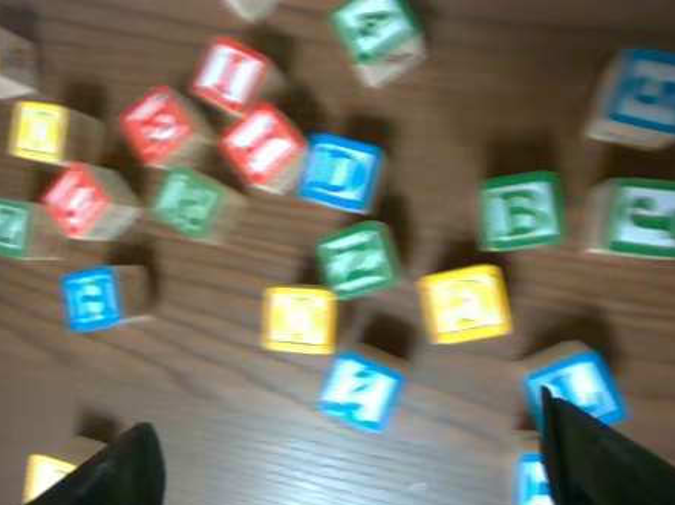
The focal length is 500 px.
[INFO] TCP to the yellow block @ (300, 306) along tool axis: 0.130m
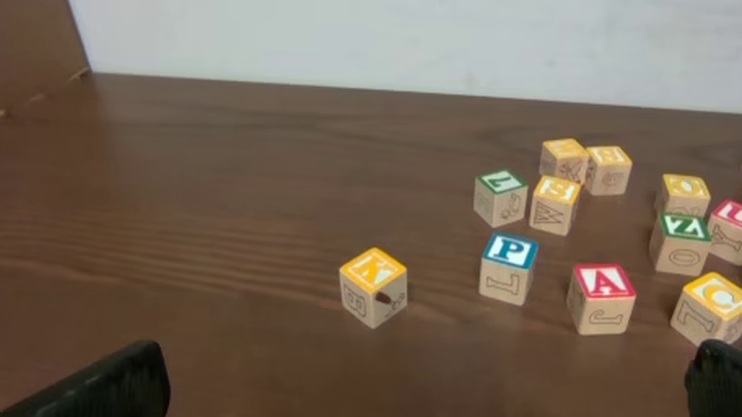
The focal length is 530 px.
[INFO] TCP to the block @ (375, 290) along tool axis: 0.175m
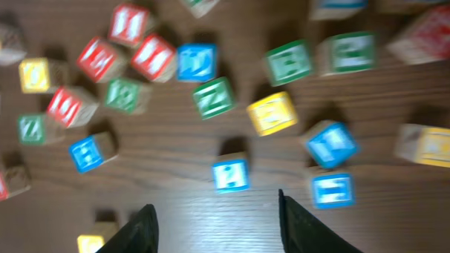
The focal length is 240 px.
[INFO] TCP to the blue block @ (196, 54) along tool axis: 0.149m
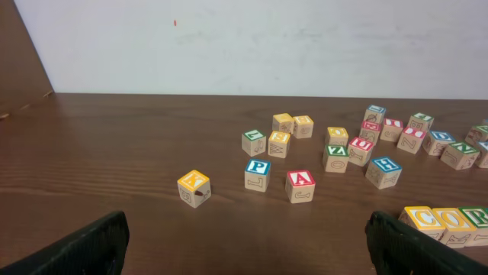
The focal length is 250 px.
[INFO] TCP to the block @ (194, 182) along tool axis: 0.182m
